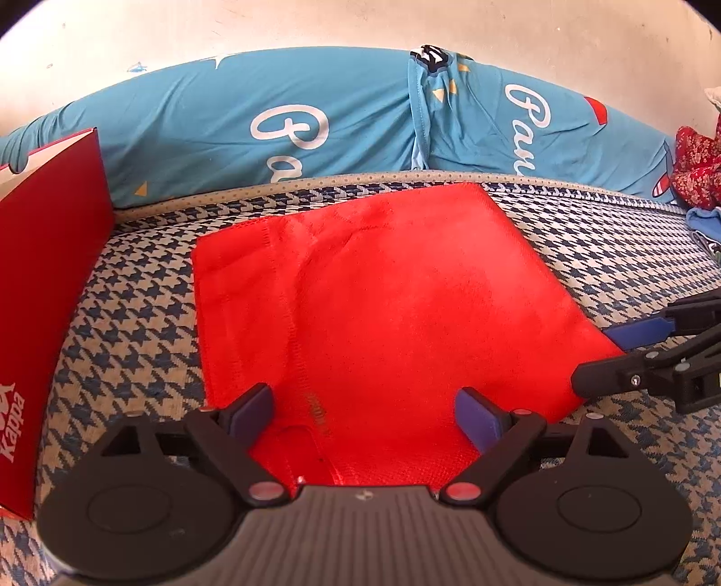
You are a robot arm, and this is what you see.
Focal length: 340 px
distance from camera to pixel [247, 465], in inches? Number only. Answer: 2.7
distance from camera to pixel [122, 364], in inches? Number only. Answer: 6.7
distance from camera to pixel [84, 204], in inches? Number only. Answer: 8.4
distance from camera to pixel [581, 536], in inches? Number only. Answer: 1.5
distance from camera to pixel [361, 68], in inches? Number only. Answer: 12.0
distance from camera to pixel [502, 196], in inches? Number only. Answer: 14.2
